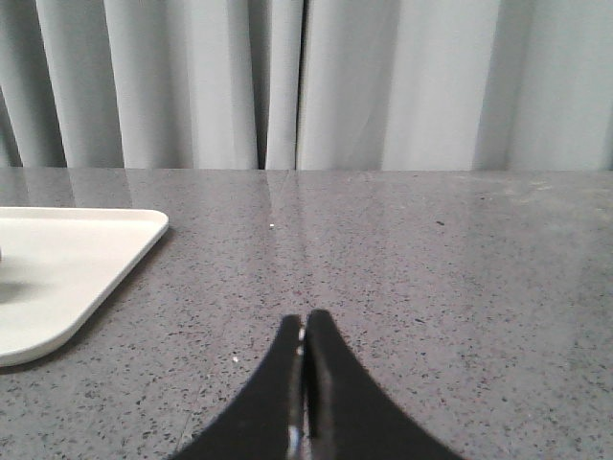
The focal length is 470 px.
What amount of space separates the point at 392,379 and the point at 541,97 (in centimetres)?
50.8

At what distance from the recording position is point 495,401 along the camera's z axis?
0.24 m

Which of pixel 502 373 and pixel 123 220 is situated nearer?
pixel 502 373

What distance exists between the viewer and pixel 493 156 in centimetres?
63.6

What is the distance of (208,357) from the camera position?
26.9cm

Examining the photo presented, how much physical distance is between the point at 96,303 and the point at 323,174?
1.201 feet

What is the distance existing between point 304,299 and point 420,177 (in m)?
0.33

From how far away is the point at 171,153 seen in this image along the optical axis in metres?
0.67

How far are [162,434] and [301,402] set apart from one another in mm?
170

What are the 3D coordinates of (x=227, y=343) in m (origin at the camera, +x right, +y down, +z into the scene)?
(-0.045, 0.074, 0.281)

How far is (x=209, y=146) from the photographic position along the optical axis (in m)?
0.65

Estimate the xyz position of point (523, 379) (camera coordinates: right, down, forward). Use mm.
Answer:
(115, 85, 250)

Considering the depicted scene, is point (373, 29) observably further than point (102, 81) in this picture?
No

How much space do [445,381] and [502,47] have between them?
1.531 ft

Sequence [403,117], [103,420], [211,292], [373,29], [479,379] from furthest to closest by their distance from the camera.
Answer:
[403,117] → [373,29] → [211,292] → [479,379] → [103,420]

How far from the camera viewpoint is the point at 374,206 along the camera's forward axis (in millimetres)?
502

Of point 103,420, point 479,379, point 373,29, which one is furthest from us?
point 373,29

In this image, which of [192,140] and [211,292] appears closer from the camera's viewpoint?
[211,292]

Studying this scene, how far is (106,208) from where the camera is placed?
504mm

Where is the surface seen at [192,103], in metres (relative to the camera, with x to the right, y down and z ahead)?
(-0.151, -0.155, 0.638)

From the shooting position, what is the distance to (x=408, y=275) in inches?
14.09

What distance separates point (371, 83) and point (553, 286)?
0.37 meters

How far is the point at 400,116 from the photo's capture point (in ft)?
2.09
